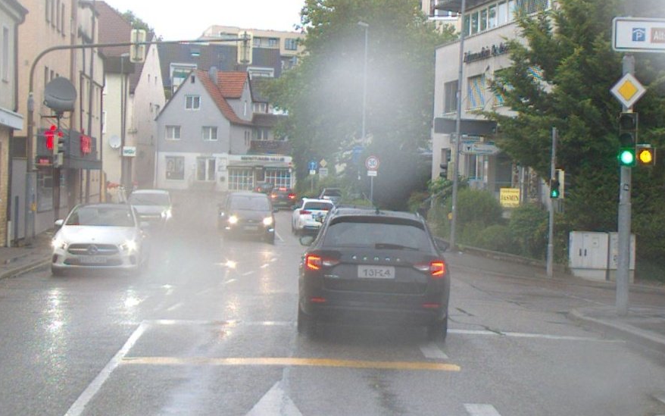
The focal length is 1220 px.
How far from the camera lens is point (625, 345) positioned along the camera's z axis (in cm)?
1516

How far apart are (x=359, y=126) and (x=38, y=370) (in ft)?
196

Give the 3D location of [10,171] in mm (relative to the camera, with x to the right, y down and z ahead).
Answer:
(-9042, -986, 34794)

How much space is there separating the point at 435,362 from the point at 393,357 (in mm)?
494

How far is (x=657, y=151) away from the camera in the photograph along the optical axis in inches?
1488

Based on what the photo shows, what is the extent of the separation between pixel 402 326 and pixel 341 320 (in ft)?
2.23

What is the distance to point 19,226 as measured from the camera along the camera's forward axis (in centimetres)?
3757

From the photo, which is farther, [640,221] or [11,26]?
[640,221]

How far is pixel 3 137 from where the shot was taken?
1319 inches

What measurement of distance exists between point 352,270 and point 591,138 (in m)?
25.8

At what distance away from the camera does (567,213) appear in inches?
1531

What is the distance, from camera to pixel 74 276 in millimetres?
24820

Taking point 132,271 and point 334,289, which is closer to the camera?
point 334,289

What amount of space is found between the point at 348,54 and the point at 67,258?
46.3 metres

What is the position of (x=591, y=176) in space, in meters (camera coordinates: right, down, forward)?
(8.22, -0.97, 38.49)

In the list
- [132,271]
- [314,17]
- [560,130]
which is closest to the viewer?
[132,271]

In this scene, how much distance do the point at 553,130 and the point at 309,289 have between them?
84.0 ft

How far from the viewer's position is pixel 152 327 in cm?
1488

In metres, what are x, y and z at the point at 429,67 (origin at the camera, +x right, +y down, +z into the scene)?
(5.52, -7.68, 69.90)

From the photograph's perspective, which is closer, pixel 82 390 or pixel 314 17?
pixel 82 390

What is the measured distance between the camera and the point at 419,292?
13.3 m

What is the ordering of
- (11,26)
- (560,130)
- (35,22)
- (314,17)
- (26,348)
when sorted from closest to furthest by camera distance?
1. (26,348)
2. (11,26)
3. (560,130)
4. (35,22)
5. (314,17)

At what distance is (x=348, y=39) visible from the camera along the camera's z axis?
69.2m
